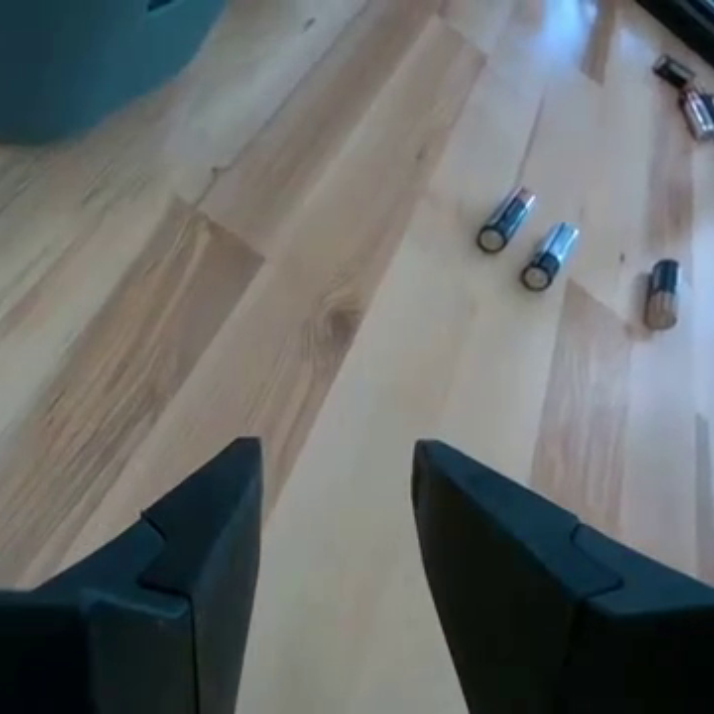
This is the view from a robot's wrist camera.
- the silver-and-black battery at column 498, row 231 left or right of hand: right
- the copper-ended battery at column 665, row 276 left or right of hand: right
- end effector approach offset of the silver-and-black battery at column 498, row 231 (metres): 0.206
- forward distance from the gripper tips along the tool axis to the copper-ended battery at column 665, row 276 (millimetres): 249
